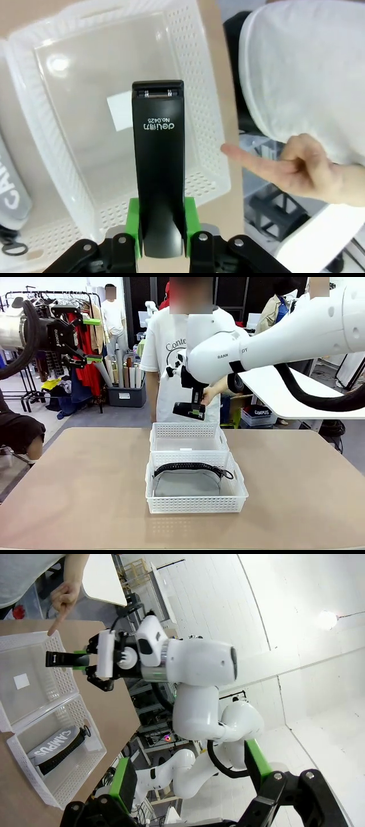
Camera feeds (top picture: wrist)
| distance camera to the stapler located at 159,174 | 13 cm |
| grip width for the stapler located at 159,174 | 3 cm |
